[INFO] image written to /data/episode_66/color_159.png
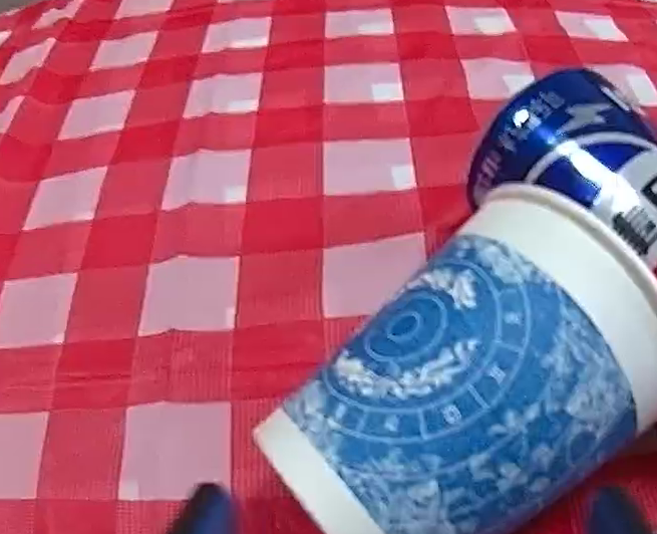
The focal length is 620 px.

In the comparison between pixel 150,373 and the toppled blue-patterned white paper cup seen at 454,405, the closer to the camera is the toppled blue-patterned white paper cup seen at 454,405.
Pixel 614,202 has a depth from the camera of 13.0 cm.
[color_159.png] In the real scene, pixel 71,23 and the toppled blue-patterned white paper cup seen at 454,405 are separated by 32.8 cm, point to point.
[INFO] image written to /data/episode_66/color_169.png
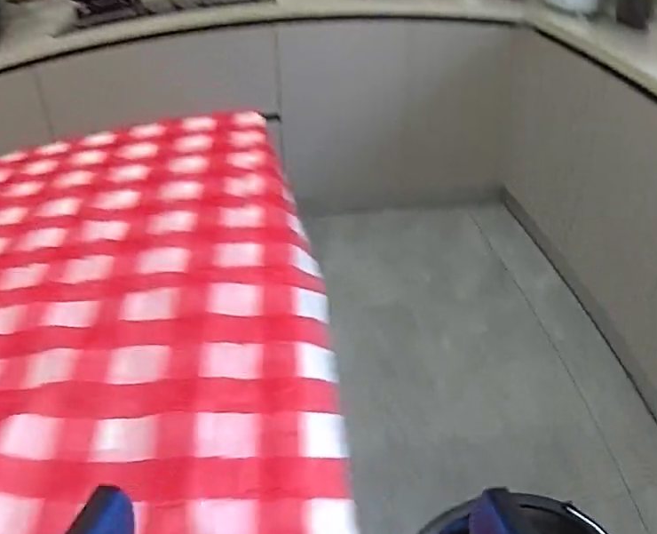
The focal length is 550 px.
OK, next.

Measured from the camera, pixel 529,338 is 158.2 cm away.
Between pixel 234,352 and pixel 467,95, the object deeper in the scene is pixel 467,95.
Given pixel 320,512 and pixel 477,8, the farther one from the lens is pixel 477,8.
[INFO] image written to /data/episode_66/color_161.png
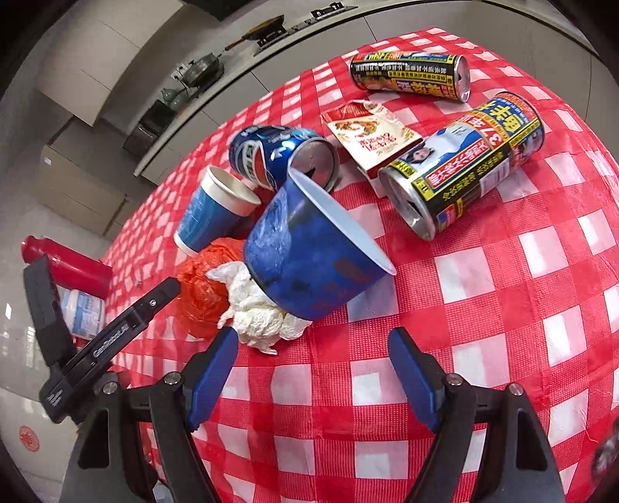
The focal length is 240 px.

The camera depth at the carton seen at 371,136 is 16.3 cm.
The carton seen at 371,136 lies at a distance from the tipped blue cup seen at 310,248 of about 12.3 cm.
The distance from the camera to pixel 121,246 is 56.7 cm.
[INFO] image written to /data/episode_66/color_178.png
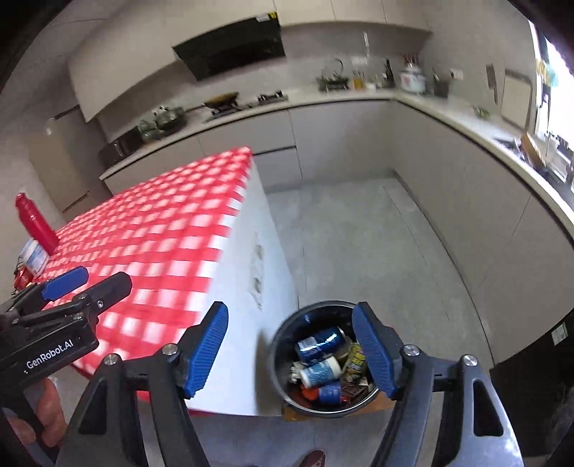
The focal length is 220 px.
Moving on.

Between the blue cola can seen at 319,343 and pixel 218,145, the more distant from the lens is pixel 218,145.
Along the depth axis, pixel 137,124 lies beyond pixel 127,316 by 150.5 cm.
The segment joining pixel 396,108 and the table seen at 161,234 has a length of 172.1 cm.
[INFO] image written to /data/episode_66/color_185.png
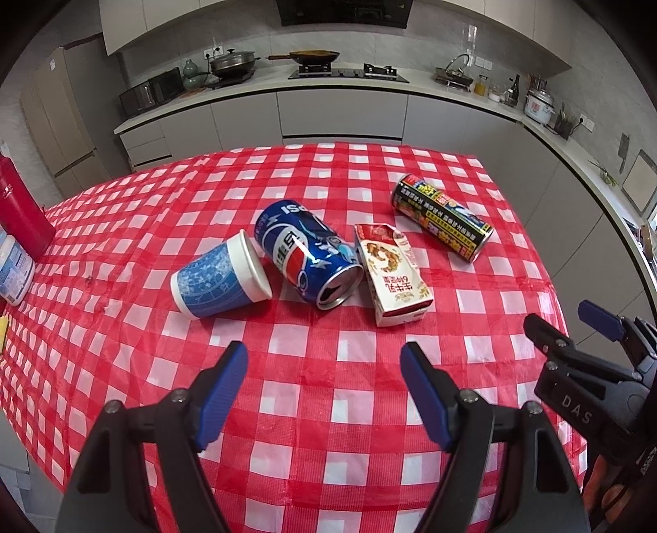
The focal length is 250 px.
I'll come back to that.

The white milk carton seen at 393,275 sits 22.5 cm from the camera.
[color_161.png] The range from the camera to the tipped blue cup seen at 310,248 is 10.1 cm.
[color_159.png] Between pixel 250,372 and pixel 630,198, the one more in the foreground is pixel 630,198.
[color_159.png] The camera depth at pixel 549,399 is 10.8 cm.
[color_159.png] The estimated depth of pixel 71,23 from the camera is 32.4 cm.
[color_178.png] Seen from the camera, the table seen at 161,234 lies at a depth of 41.3 cm.
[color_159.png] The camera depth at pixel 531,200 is 12.9 cm.
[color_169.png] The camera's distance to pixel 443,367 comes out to 149.7 cm.
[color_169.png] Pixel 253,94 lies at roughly 165.7 cm from the camera.
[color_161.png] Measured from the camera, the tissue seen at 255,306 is 14.5 cm away.
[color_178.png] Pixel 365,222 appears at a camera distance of 156.4 cm.
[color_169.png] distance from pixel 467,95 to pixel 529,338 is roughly 84.1 cm
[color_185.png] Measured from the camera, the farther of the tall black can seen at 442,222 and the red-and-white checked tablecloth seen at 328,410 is the tall black can.
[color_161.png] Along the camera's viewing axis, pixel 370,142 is 15.7 cm out.
